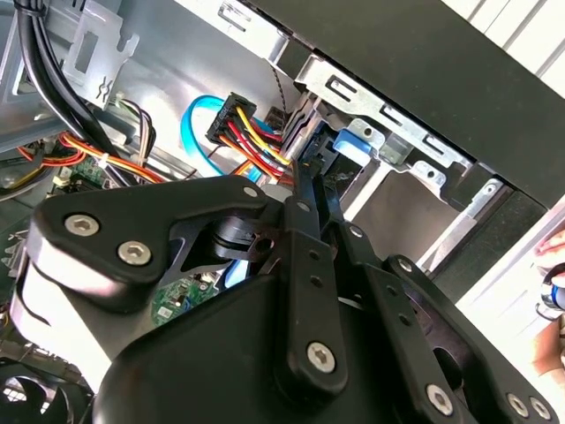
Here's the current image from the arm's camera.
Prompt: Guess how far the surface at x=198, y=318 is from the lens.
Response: 7 cm

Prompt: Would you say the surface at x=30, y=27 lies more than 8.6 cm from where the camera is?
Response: yes

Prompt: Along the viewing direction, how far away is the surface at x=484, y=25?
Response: 28 cm

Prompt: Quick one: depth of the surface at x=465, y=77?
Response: 13 cm

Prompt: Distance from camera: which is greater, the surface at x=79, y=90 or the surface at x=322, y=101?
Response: the surface at x=79, y=90

